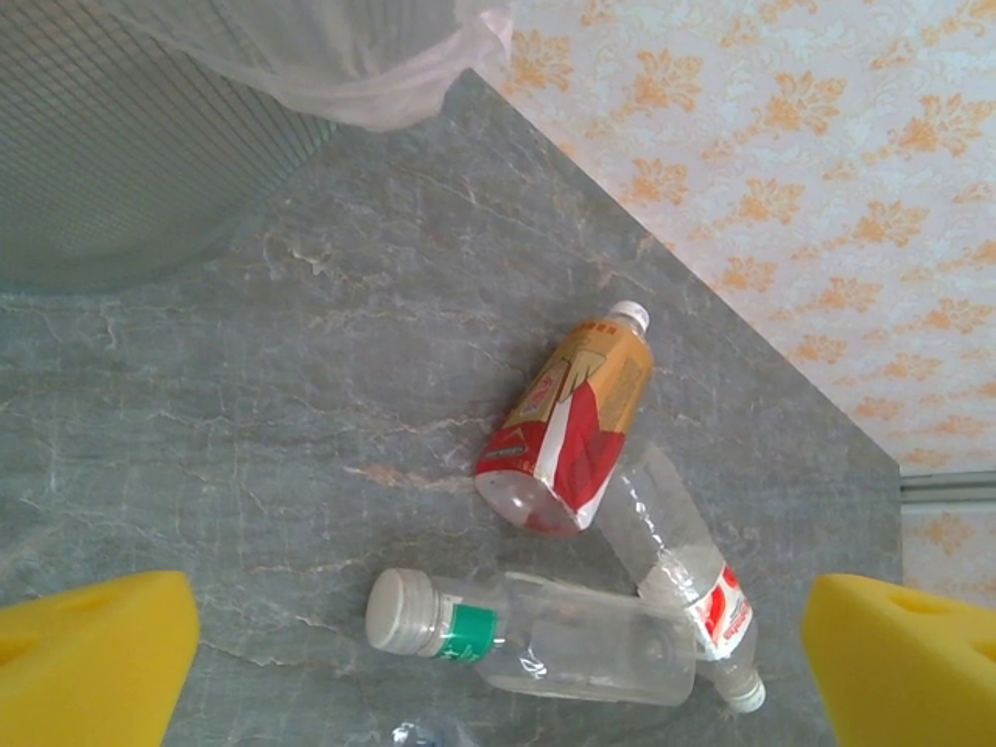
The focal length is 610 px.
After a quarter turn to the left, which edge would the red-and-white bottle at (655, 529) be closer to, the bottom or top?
top
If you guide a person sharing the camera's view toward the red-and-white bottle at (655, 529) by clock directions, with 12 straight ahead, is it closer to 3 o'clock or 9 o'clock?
3 o'clock
